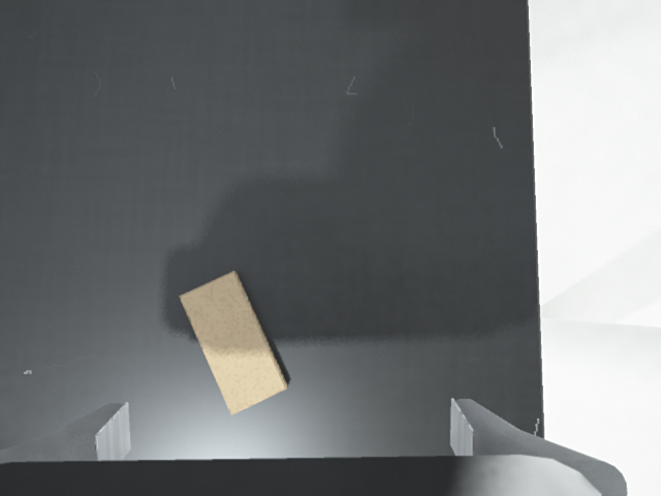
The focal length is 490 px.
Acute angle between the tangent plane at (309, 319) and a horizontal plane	0 degrees
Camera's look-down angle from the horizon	84 degrees
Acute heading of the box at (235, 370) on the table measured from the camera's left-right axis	65 degrees
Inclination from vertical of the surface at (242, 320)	90 degrees
